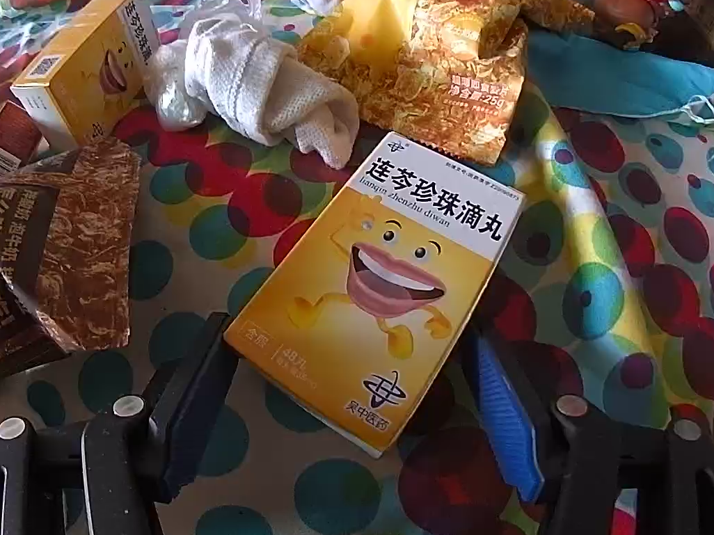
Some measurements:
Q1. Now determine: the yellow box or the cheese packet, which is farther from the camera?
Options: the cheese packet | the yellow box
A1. the cheese packet

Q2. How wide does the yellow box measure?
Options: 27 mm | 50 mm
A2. 50 mm

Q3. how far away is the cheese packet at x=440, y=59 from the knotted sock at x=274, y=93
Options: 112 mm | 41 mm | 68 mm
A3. 68 mm

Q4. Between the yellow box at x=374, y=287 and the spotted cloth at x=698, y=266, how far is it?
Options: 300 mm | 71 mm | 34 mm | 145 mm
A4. 145 mm

